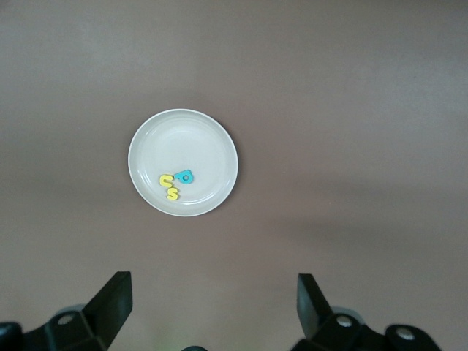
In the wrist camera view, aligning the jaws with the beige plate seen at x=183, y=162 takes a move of 8.4 cm left and 4.3 cm up.
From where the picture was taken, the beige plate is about 53.1 cm away.
